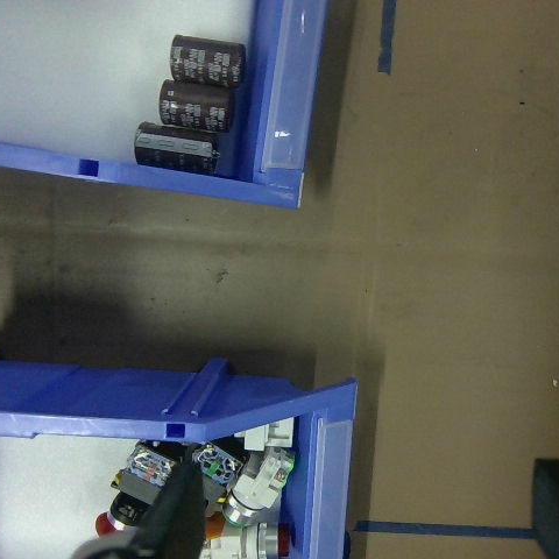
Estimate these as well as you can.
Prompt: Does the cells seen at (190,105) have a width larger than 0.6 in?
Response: yes

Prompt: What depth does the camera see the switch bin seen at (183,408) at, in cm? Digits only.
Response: 33.3

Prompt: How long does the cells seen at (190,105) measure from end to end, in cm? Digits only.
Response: 5.1

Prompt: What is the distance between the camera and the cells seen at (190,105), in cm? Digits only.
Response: 36.8

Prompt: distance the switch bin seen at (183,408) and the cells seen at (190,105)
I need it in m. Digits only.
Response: 0.202

